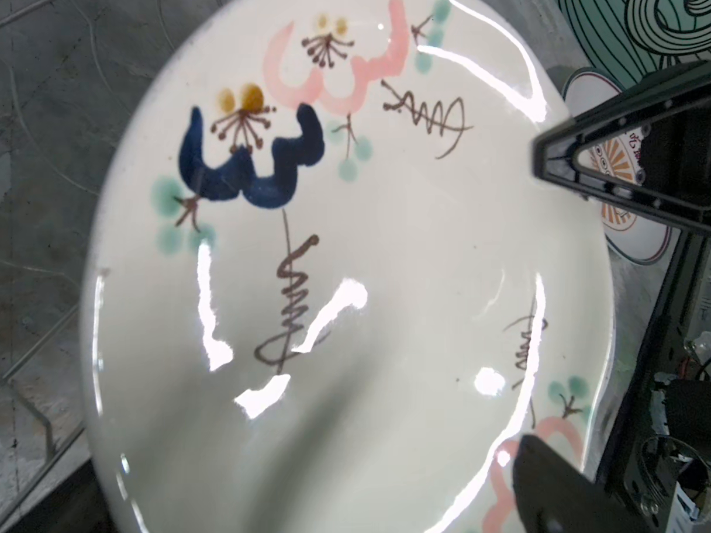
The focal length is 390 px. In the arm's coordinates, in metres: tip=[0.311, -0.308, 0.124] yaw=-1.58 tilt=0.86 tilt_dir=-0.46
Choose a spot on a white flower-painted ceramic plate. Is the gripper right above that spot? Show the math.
White flower-painted ceramic plate: pixel (349, 294)
Where the gripper would land: (213, 402)
Error right in the image: about 0.019 m
Error up in the image: about 0.038 m
Image right, in the arm's axes = (cos(yaw), sin(yaw)) = (cos(-1.58), sin(-1.58)) = (-0.009, -1.000)
Image up, in the arm's axes = (-sin(yaw), cos(yaw)) = (1.000, -0.009)
Move = error right * image right + error up * image up = 0.019 * (-0.009, -1.000) + 0.038 * (1.000, -0.009) = (0.038, -0.019) m
Goal = tip + move = (0.311, -0.308) + (0.038, -0.019) = (0.349, -0.327) m
Distance to move = sqrt(0.038^2 + (-0.019)^2) = 0.042 m
Lined up (within 0.02 m)? 0.042 >= 0.02, so no
